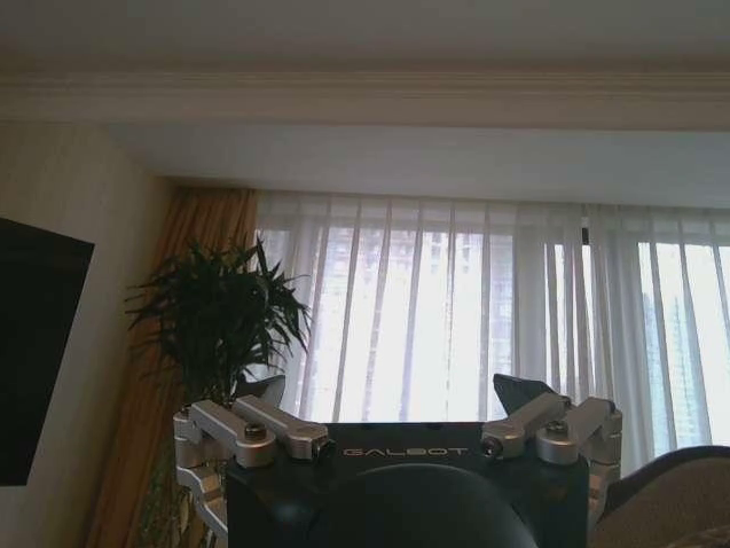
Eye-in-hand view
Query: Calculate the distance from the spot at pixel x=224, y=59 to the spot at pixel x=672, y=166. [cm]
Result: approximately 204.7 cm
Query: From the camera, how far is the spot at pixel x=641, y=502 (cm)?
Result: approximately 160.7 cm
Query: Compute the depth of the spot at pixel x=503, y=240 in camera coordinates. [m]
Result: approximately 2.636 m
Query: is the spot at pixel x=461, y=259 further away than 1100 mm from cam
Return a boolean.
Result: true
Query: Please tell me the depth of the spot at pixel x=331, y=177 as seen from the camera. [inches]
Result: approximately 96.8 in
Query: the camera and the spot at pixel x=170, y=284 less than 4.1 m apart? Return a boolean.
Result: true
